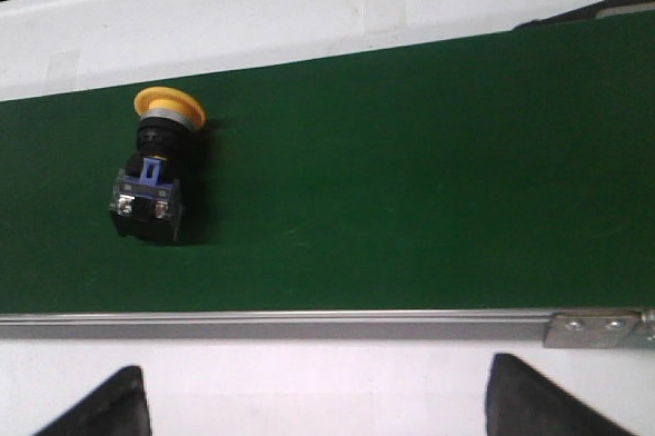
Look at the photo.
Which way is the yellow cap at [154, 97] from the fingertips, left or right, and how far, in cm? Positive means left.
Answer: +8.8
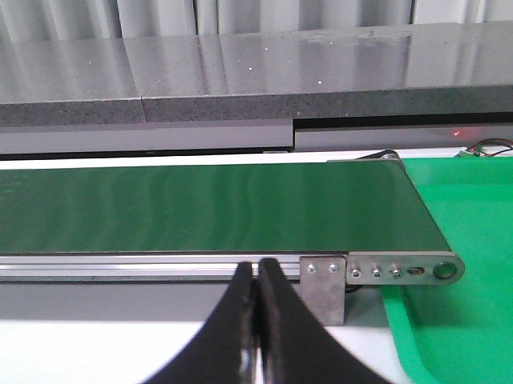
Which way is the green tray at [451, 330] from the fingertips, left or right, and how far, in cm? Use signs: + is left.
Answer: -14.7
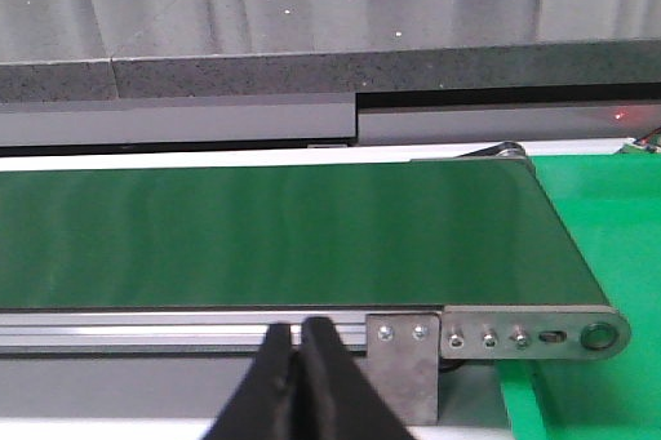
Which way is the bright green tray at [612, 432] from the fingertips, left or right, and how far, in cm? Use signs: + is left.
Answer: -14.7
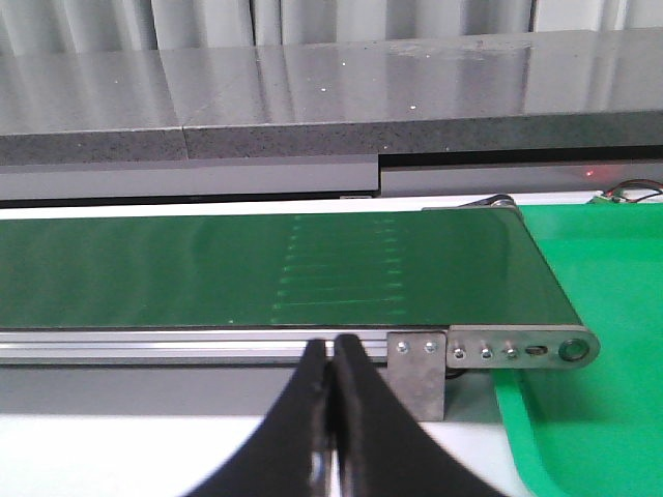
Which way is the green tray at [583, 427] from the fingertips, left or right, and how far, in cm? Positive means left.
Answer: -14.7
